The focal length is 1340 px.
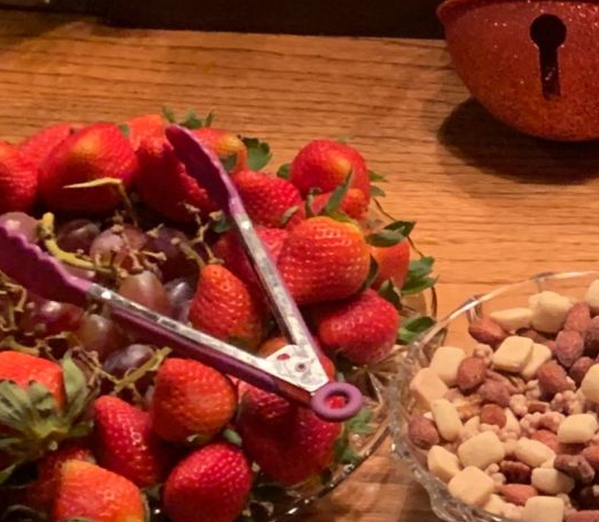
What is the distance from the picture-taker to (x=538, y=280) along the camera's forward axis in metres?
0.66

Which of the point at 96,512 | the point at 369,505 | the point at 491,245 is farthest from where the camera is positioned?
the point at 491,245

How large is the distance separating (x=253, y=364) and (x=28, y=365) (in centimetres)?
9

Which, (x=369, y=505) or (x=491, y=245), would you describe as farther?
(x=491, y=245)

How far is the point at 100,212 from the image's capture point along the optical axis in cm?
65

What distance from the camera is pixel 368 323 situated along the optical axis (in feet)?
1.96

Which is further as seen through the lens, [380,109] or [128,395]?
[380,109]

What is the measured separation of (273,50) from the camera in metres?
0.96

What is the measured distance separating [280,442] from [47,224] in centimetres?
15

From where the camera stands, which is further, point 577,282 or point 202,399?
point 577,282

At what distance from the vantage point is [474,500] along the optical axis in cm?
54

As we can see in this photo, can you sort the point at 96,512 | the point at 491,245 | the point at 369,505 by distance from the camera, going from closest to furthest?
the point at 96,512
the point at 369,505
the point at 491,245

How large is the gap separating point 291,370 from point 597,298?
170 millimetres

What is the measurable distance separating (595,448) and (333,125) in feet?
1.27

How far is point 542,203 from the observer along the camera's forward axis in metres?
0.81

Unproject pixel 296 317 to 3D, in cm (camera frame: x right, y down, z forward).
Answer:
(0, 2, 57)

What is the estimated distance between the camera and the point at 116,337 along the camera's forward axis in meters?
0.58

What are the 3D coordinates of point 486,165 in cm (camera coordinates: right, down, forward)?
(12, -6, 85)

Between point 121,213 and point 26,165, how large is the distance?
0.05 metres

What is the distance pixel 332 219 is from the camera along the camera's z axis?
0.61 metres

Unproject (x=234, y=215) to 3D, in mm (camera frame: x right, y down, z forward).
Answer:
(-30, -20, 607)

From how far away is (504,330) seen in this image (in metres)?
0.63

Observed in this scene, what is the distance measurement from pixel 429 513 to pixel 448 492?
0.22 ft
